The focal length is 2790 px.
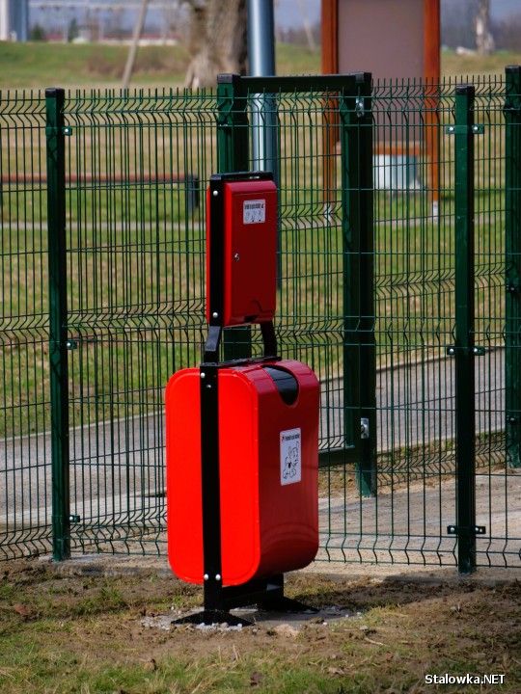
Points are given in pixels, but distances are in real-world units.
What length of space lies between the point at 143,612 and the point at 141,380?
8072 millimetres

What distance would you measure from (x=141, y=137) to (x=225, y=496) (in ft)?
13.3

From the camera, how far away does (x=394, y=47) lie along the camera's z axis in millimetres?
39344

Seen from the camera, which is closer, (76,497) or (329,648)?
(329,648)

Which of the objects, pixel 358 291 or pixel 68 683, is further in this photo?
pixel 358 291

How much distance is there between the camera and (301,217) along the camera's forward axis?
666 inches

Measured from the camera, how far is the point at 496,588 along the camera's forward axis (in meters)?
13.7

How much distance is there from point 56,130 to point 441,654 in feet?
14.4

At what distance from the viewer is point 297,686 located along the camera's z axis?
11203 mm

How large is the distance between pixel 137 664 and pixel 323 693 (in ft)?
3.68

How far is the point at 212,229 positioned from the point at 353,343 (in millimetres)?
4002

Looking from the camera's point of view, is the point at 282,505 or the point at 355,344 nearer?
the point at 282,505

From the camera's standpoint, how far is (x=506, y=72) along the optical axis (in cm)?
1841

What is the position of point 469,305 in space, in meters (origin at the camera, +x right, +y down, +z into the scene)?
(1.05, -0.21, 13.98)

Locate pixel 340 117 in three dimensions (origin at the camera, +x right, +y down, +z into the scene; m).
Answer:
(0.49, -1.41, 17.12)

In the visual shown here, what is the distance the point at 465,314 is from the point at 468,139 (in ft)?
2.91

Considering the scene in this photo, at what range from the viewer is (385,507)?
55.9 feet

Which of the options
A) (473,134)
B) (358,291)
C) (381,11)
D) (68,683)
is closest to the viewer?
(68,683)

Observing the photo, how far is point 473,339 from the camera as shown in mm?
14000

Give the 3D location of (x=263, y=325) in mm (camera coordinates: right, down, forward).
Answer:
(16, -102, 13078)

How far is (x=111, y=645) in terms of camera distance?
40.8 feet

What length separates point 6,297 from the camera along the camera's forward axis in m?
32.3

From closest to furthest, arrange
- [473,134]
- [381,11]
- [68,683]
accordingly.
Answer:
[68,683], [473,134], [381,11]
